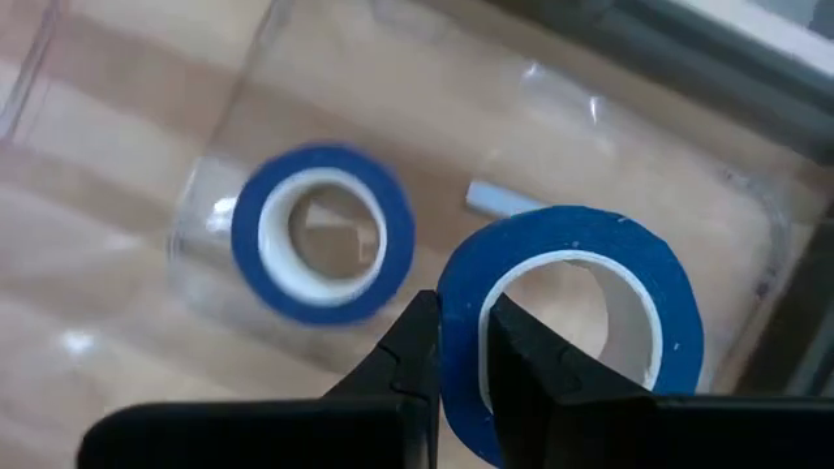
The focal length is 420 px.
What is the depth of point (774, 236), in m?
0.18
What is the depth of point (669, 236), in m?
0.17
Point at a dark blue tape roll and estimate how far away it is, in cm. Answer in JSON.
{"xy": [336, 156], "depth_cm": 14.1}
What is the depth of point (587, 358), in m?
0.07
